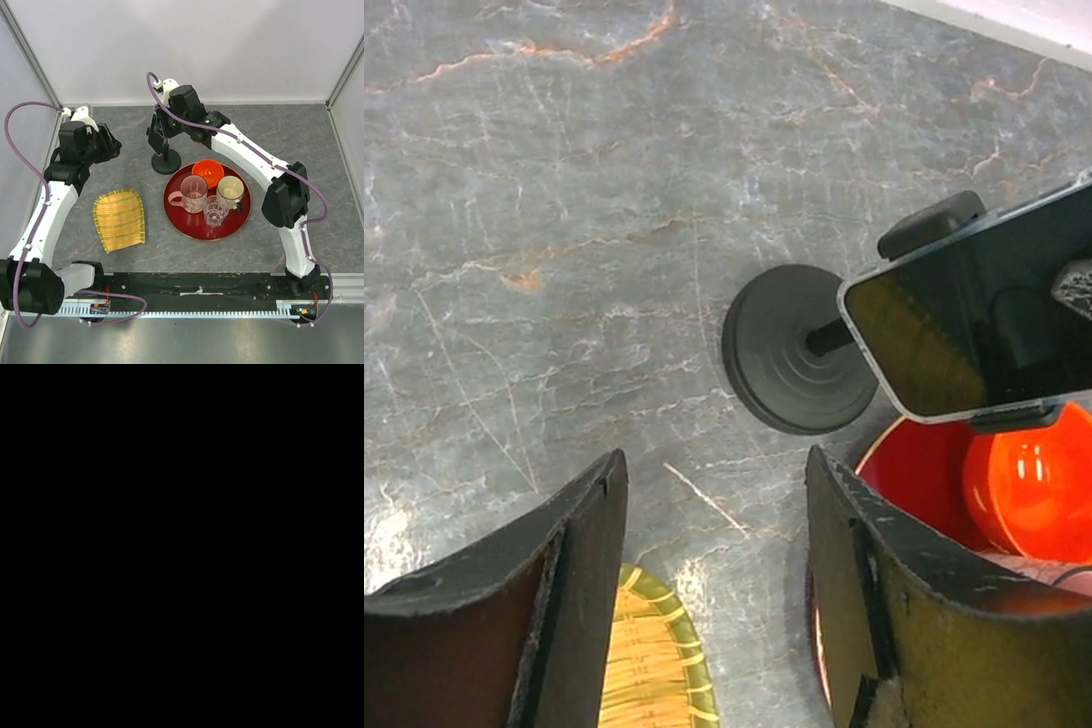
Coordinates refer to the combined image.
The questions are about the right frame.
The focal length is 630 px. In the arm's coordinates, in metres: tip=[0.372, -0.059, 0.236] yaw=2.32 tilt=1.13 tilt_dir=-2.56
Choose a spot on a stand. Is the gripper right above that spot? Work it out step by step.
Stand: pixel (795, 342)
Going straight down, the gripper lands at: (589, 500)
Offset right in the picture ≈ 0.122 m
Offset up in the picture ≈ 0.099 m
Picture right, in the arm's axes = (cos(yaw), sin(yaw)) = (cos(2.32), sin(2.32)) = (-0.681, 0.732)
Picture up, in the arm's axes = (-sin(yaw), cos(yaw)) = (-0.732, -0.681)
Move = offset right * picture right + offset up * picture up = 0.122 * (-0.681, 0.732) + 0.099 * (-0.732, -0.681) = (-0.156, 0.022) m
Target = tip + move = (0.372, -0.059) + (-0.156, 0.022) = (0.216, -0.037) m
Length of the move = sqrt((-0.156)^2 + 0.022^2) = 0.158 m
Lined up (within 0.02 m)? 0.158 >= 0.02, so no
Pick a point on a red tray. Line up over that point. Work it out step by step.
Red tray: pixel (907, 456)
Going straight down, the gripper lands at: (589, 500)
Offset right in the picture ≈ 0.213 m
Offset up in the picture ≈ 0.031 m
Picture right, in the arm's axes = (cos(yaw), sin(yaw)) = (cos(2.32), sin(2.32)) = (-0.681, 0.732)
Picture up, in the arm's axes = (-sin(yaw), cos(yaw)) = (-0.732, -0.681)
Move = offset right * picture right + offset up * picture up = 0.213 * (-0.681, 0.732) + 0.031 * (-0.732, -0.681) = (-0.168, 0.135) m
Target = tip + move = (0.372, -0.059) + (-0.168, 0.135) = (0.204, 0.076) m
Length of the move = sqrt((-0.168)^2 + 0.135^2) = 0.216 m
Lined up before the move (within 0.02 m)? 0.216 >= 0.02, so no
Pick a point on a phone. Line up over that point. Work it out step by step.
Phone: pixel (1003, 313)
Going straight down, the gripper lands at: (589, 500)
Offset right in the picture ≈ 0.116 m
Offset up in the picture ≈ 0.059 m
Picture right, in the arm's axes = (cos(yaw), sin(yaw)) = (cos(2.32), sin(2.32)) = (-0.681, 0.732)
Picture up, in the arm's axes = (-sin(yaw), cos(yaw)) = (-0.732, -0.681)
Move = offset right * picture right + offset up * picture up = 0.116 * (-0.681, 0.732) + 0.059 * (-0.732, -0.681) = (-0.122, 0.045) m
Target = tip + move = (0.372, -0.059) + (-0.122, 0.045) = (0.250, -0.014) m
Length of the move = sqrt((-0.122)^2 + 0.045^2) = 0.130 m
Lined up before the move (within 0.02 m)? 0.130 >= 0.02, so no
